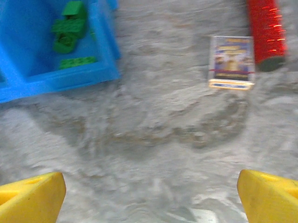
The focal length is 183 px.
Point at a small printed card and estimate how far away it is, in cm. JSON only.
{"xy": [231, 62], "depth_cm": 27.4}
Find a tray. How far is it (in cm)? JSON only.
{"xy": [56, 79], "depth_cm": 27.5}
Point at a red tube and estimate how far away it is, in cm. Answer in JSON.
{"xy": [265, 30], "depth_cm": 26.7}
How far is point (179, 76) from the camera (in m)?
0.30
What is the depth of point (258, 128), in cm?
24.8
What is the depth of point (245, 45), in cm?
28.2
